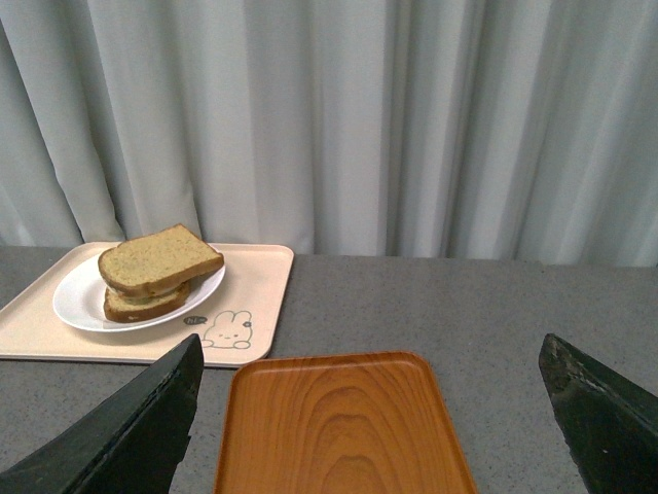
> What's the depth to point 565,352 (mm)?
88 millimetres
> What's the depth to point 570,326 (mm)?
534 millimetres
> What's the depth to point 503,200 (mm)?
636 millimetres
